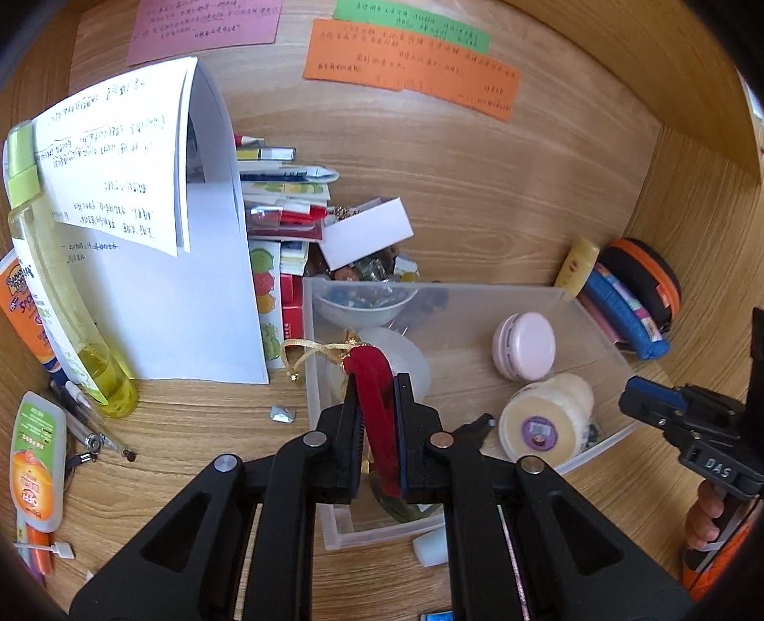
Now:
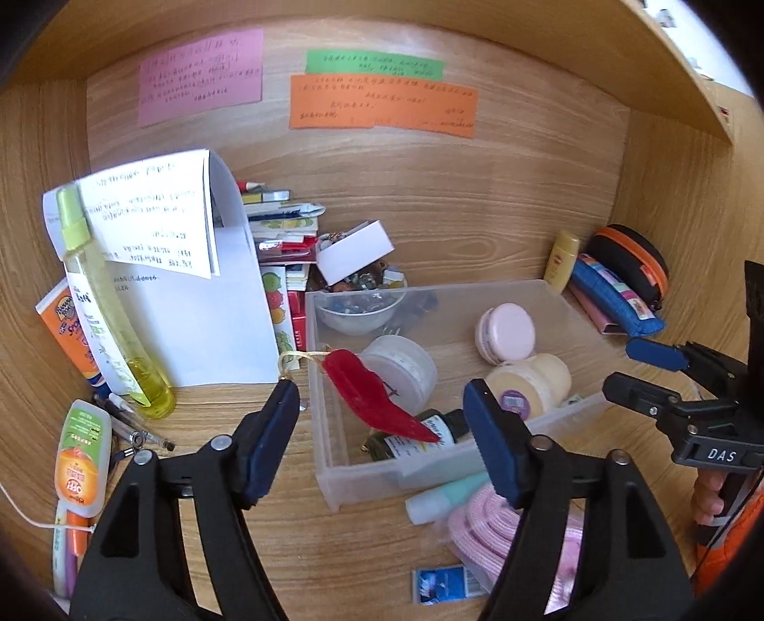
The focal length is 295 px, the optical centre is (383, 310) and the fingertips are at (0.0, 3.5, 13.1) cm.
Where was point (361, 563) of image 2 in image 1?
[361, 608]
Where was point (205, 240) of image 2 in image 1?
[172, 198]
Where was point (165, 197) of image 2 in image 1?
[124, 129]
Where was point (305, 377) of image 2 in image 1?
[295, 379]
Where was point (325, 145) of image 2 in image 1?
[342, 103]
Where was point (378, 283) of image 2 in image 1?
[389, 273]
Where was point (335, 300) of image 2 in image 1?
[338, 289]
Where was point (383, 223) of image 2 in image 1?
[403, 203]
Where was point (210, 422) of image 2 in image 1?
[176, 428]
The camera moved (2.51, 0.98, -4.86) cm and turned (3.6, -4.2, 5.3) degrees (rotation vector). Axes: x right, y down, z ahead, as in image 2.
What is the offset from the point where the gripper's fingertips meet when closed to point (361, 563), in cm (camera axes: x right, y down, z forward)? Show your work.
In image 1: (361, 608)
Lens distortion: too large to triangulate
Estimated depth ≈ 13.9 cm
Right of the camera ≈ -1.5 cm
Down from the camera ≈ 16.6 cm
Offset = (right, down, depth) − fingertips = (-1.5, 16.6, 13.9) − (0.0, 3.5, 13.1) = (-1.5, 13.1, 0.8) cm
Is that point where the fingertips would close? no
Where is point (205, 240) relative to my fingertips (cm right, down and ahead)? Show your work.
In image 1: (172, 198)
Lens distortion: too large to triangulate
Estimated depth ≈ 12.8 cm
Right of the camera ≈ -9.2 cm
Down from the camera ≈ -3.6 cm
Offset = (right, down, depth) − fingertips = (-9.2, -3.6, 12.8) − (0.0, 3.5, 13.1) = (-9.2, -7.1, -0.3) cm
Is that point where the fingertips would close? no
